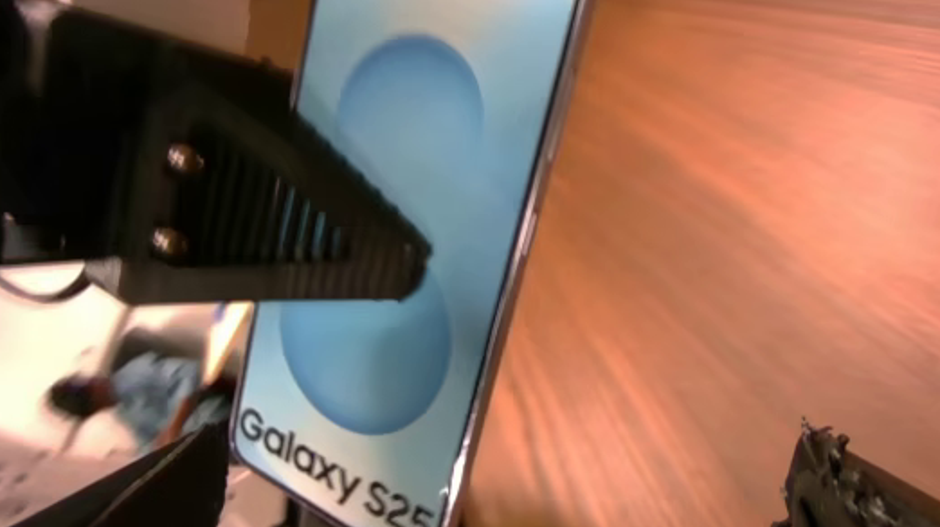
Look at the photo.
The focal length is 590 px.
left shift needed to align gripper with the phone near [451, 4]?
yes
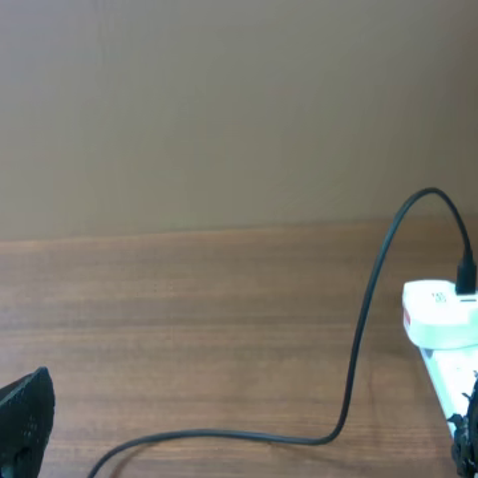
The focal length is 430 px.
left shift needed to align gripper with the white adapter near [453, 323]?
no
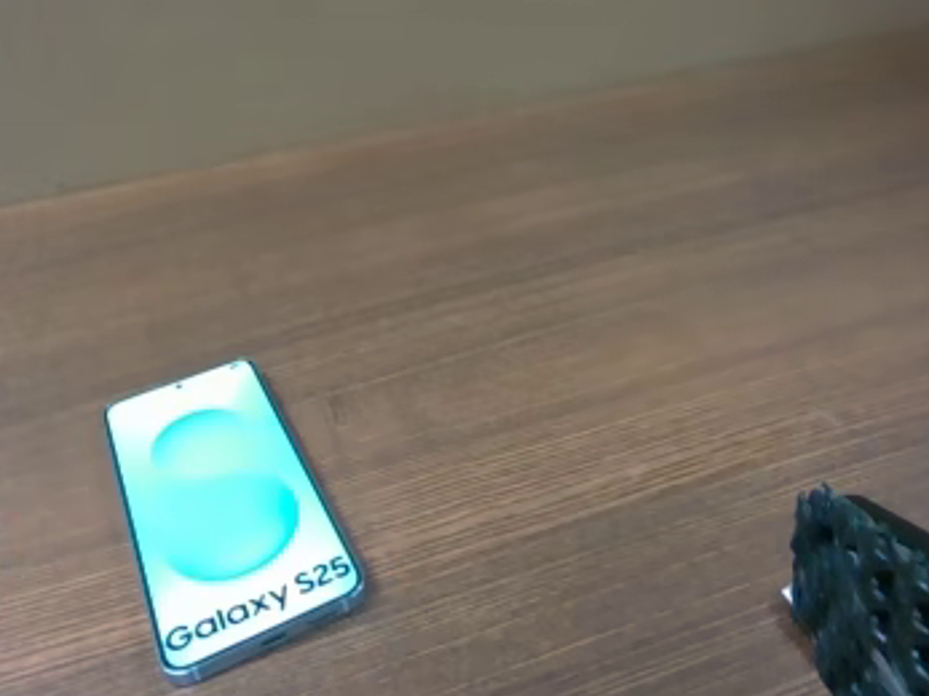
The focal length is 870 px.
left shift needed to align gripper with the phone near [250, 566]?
yes
